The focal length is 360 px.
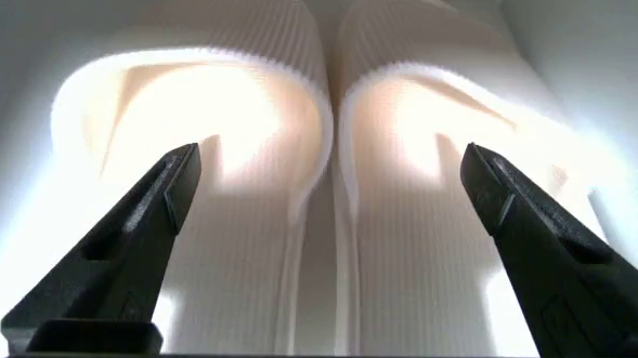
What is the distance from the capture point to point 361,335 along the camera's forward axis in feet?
0.539

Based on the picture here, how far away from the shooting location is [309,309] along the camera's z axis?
17.8 centimetres

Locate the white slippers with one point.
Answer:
(278,76)

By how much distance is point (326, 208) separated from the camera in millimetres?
198

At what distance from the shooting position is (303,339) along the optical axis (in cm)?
17.1

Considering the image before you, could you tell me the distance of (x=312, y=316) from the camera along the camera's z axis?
0.176m

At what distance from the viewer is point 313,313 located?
17.7cm
